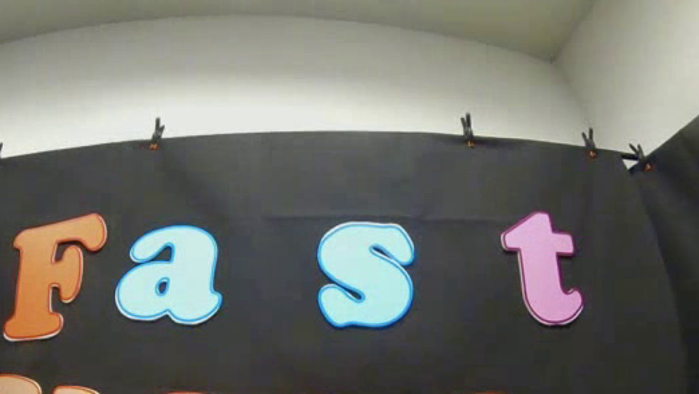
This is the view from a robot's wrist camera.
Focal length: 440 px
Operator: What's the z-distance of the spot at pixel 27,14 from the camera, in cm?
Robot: Around 200.8 cm.
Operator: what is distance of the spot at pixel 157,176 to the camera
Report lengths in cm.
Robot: Around 113.6 cm.
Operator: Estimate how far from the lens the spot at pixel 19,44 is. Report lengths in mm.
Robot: Around 2160 mm.
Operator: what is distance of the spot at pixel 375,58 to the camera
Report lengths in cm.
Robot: Around 228.2 cm.
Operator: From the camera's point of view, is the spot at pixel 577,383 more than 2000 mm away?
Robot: Nope.
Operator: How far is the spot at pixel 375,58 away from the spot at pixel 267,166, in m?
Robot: Around 1.417 m.
